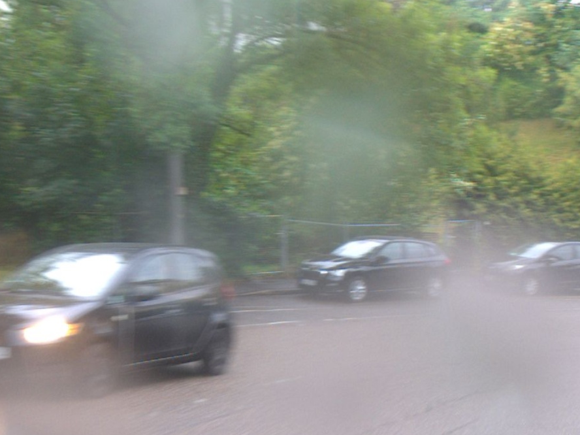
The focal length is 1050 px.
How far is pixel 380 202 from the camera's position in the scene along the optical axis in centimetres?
3318

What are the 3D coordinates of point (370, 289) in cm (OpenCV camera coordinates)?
(193, 165, 2543)

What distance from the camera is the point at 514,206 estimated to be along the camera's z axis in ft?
110

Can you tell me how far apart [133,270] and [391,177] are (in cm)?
2169

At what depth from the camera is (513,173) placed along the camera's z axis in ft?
111

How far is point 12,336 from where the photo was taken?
35.0 ft

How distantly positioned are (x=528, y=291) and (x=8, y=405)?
818 inches

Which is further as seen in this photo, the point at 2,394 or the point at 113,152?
the point at 113,152

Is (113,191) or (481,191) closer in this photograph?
(113,191)

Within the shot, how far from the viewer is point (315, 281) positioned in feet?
81.6

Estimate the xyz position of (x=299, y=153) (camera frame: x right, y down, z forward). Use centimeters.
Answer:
(29, -191, 3327)

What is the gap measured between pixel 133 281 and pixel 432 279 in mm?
16067

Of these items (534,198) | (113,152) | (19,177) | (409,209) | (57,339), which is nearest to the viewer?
(57,339)

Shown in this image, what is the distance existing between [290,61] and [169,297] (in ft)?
39.3

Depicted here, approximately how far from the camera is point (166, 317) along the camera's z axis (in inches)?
459

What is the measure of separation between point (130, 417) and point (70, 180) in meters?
17.6

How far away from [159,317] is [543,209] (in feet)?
81.5

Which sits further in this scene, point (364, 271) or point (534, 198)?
point (534, 198)

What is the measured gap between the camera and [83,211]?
27321mm

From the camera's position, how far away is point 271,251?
102ft

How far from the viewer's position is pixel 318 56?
2306 cm

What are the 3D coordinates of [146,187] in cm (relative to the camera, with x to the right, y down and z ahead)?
(-366, -74, 2683)

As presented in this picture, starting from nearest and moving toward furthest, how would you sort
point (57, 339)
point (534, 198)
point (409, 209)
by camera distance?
point (57, 339), point (409, 209), point (534, 198)
